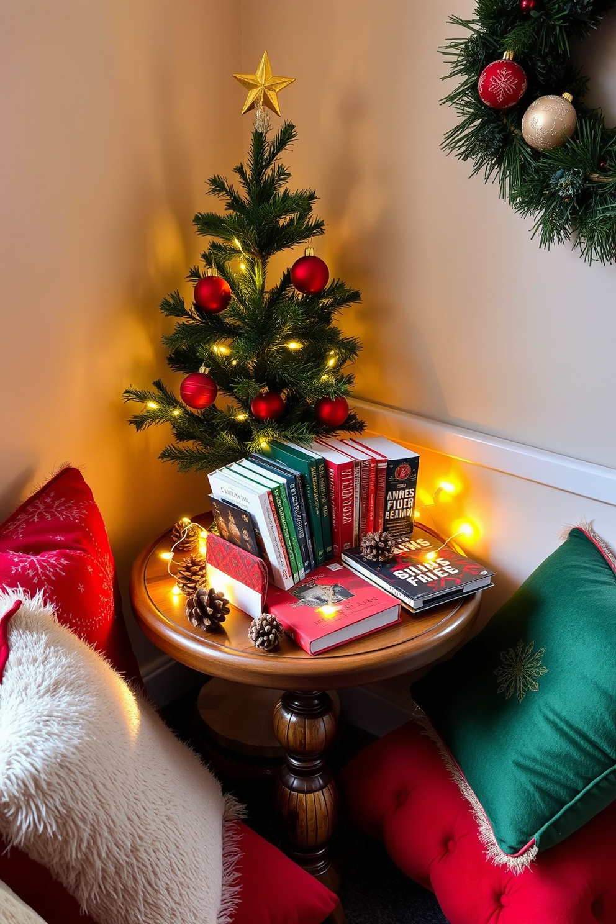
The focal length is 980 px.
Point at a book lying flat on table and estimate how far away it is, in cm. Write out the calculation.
Pixel: (423, 572)
Opposite edges: (342, 559), (491, 579)
Apparent size = sqrt((491 - 342)**2 + (579 - 559)**2) = 150 px
Physical size ~ 23.7 cm
Distance from the camera = focal length * physical size / apparent size = 980 * 23.7 / 150 = 154.8 cm
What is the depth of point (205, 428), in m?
1.669
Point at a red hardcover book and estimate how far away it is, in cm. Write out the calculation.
Pixel: (331, 608)
Opposite edges: (269, 611), (399, 605)
Apparent size = sqrt((399 - 269)**2 + (611 - 605)**2) = 130 px
Physical size ~ 19.5 cm
Distance from the camera = focal length * physical size / apparent size = 980 * 19.5 / 130 = 147.0 cm
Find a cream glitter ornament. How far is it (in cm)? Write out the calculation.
Pixel: (549, 122)
Opposite edges: (529, 144), (572, 96)
Apparent size = sqrt((572 - 529)**2 + (144 - 96)**2) = 64 px
Physical size ~ 9.0 cm
Distance from the camera = focal length * physical size / apparent size = 980 * 9.0 / 64 = 137.8 cm
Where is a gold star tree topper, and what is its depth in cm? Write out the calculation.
Pixel: (263, 87)
Opposite edges: (257, 108), (267, 53)
Apparent size = sqrt((267 - 257)**2 + (108 - 53)**2) = 56 px
Physical size ~ 9.1 cm
Distance from the camera = focal length * physical size / apparent size = 980 * 9.1 / 56 = 159.2 cm
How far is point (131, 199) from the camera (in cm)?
166.5
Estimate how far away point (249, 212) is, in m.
1.580
